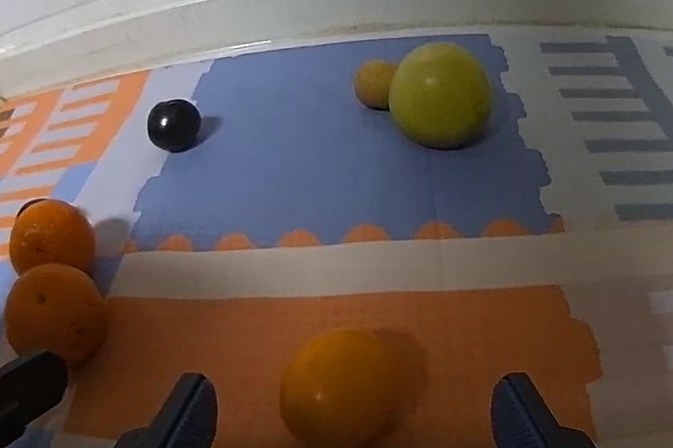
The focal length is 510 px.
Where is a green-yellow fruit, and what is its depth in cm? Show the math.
Position in the image: (439, 101)
Endpoints: (389, 95), (490, 95)
Apparent span = 490 - 389 = 101 px
Actual span: about 4.6 cm
Distance from the camera = focal length * actual span / apparent span = 510 * 4.6 / 101 = 23.2 cm
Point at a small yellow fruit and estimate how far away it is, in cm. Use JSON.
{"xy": [376, 75], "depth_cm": 25.4}
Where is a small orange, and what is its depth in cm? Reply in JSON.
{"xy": [54, 309], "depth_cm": 15.8}
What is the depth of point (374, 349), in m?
0.140
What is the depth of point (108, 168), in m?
0.268
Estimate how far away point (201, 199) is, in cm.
23.4
